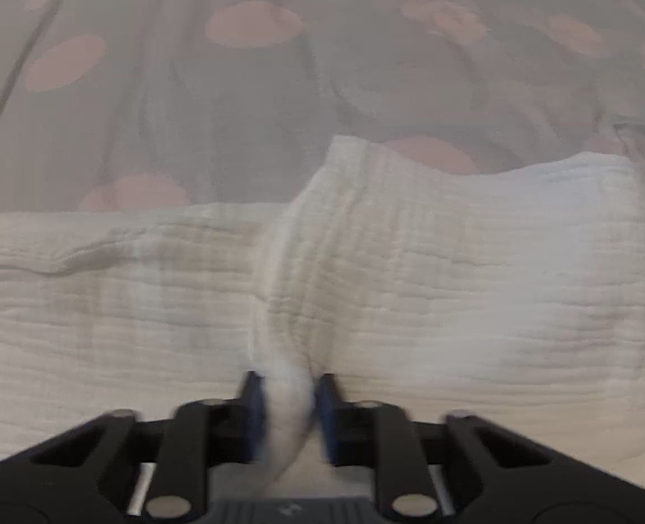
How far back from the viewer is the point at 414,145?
8.47 inches

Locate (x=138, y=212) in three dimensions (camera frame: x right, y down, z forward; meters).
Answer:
(-0.089, -0.025, 0.188)

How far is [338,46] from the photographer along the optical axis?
25.5cm

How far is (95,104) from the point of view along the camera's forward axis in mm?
224

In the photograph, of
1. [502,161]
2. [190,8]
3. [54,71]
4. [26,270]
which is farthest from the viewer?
[190,8]

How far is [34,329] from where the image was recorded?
6.20 inches

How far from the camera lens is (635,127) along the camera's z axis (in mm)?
248

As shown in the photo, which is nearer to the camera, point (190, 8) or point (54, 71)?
point (54, 71)

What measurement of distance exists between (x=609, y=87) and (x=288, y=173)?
288 millimetres

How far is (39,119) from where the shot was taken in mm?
218

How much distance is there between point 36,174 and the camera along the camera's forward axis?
0.197m

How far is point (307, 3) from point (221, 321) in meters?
0.259

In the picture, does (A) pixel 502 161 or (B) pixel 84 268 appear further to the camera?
(A) pixel 502 161

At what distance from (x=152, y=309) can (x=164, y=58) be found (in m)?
0.182

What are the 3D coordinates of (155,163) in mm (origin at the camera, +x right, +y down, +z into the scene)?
(-86, -52, 202)

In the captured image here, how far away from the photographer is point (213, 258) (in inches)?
6.54

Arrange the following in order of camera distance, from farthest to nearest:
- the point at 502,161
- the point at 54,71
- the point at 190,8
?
the point at 190,8, the point at 54,71, the point at 502,161

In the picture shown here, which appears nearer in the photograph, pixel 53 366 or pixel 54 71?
pixel 53 366

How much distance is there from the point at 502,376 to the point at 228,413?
9.4 cm

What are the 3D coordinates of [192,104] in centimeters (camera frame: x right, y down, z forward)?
(-7.4, -9.3, 22.3)

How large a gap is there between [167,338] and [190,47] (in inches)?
7.98

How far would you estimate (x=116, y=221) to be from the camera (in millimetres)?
180

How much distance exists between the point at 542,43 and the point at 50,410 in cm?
41.7
